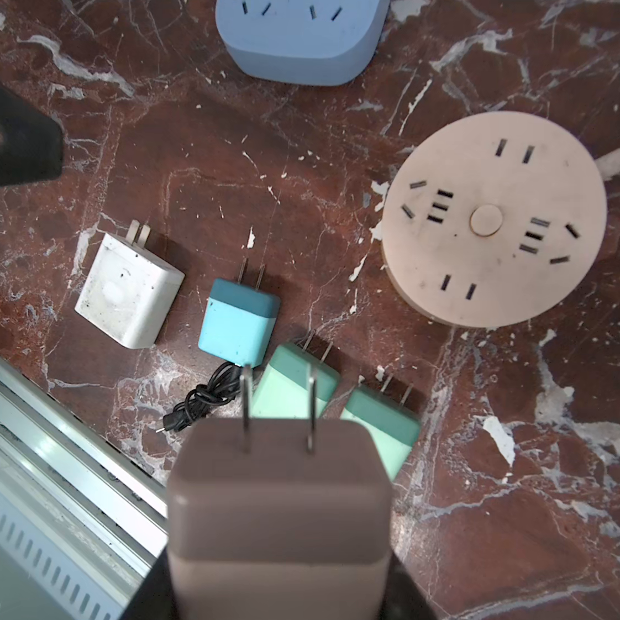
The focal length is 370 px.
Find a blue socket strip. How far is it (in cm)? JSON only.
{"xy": [301, 35], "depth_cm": 21.0}
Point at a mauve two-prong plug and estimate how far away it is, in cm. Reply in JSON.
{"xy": [278, 517], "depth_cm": 6.3}
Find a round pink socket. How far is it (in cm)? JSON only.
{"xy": [494, 227], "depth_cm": 18.5}
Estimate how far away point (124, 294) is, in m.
0.247
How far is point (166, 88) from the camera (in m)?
0.270
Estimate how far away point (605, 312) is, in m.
0.197
